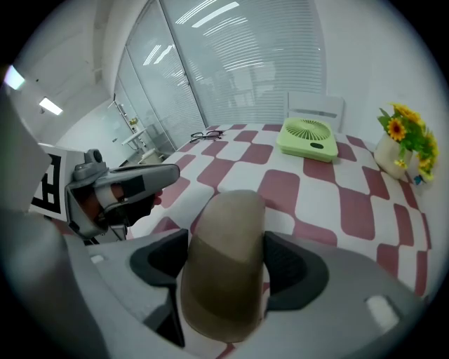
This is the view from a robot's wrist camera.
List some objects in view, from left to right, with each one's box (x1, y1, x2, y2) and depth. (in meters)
1. white chair: [138, 149, 162, 165], 1.709 m
2. black eyeglasses: [189, 130, 224, 143], 0.385 m
3. green fan: [276, 118, 338, 162], 0.198 m

